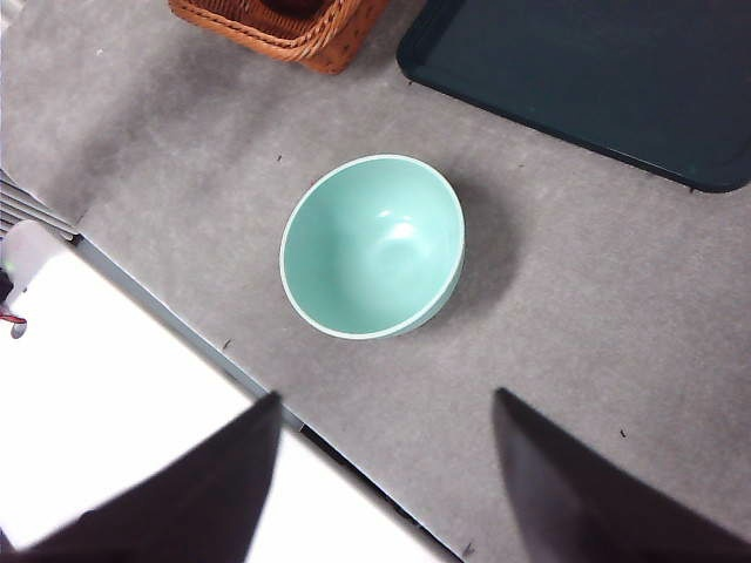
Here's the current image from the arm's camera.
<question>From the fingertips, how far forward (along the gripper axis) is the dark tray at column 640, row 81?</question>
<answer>~264 millimetres</answer>
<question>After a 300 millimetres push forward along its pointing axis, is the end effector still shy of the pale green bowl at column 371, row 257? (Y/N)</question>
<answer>N</answer>
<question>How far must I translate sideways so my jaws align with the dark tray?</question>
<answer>165 millimetres to the right</answer>
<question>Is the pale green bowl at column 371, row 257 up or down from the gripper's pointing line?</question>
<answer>down</answer>
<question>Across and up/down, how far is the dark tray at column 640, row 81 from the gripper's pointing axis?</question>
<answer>165 millimetres to the right, 68 millimetres up</answer>
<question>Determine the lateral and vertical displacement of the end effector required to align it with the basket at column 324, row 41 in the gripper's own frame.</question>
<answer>44 millimetres to the left, 94 millimetres up</answer>
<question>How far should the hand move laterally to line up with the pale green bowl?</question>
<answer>10 millimetres to the left</answer>
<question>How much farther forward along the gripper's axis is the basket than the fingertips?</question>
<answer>~314 millimetres</answer>
